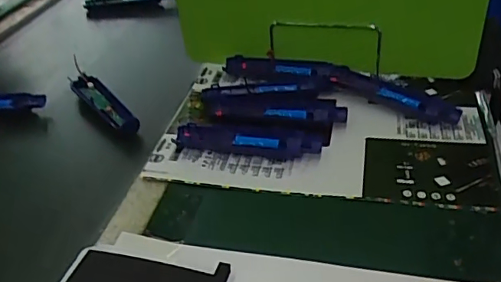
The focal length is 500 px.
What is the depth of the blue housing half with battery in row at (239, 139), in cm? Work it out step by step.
Edges: (172, 139), (321, 148)
Actual size: about 17.0 cm
Size in pixels = sqrt((321 - 172)^2 + (148 - 139)^2) = 149 px
Distance = focal length * actual size / size in pixels = 500 * 17.0 / 149 = 57.0 cm
